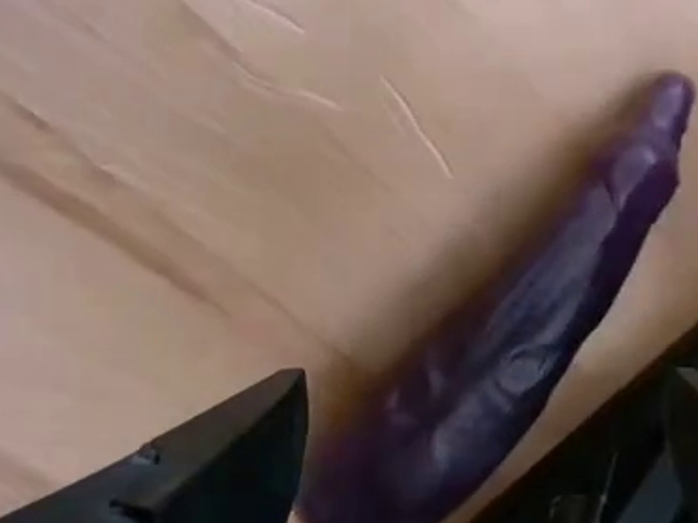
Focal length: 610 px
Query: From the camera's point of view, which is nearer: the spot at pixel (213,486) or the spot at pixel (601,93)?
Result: The spot at pixel (213,486)
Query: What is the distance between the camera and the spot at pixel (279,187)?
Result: About 7.0 inches
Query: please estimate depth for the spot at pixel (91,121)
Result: About 6.8 inches
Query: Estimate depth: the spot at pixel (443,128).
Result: About 6.8 inches
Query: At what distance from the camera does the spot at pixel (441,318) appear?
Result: About 7.6 inches
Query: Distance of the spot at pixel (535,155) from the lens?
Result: About 6.9 inches
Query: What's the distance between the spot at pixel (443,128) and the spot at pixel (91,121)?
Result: About 3.7 inches
